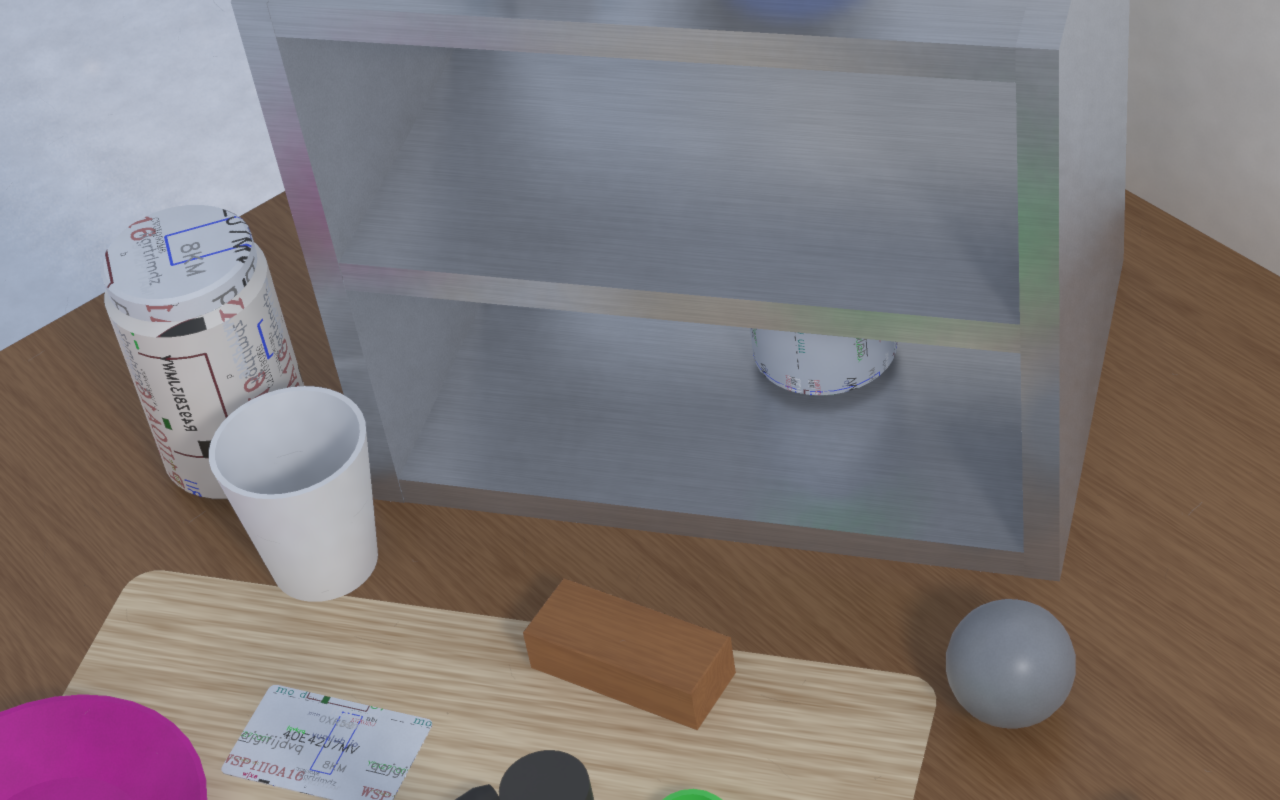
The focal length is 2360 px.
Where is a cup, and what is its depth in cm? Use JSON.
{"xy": [293, 455], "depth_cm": 116.7}
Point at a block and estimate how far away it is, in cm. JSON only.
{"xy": [630, 653], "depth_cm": 107.5}
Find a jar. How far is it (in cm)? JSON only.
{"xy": [195, 329], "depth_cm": 113.5}
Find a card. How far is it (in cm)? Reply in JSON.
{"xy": [327, 746], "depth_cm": 109.1}
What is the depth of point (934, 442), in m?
1.16
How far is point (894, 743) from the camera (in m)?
1.05
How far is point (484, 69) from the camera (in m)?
1.19
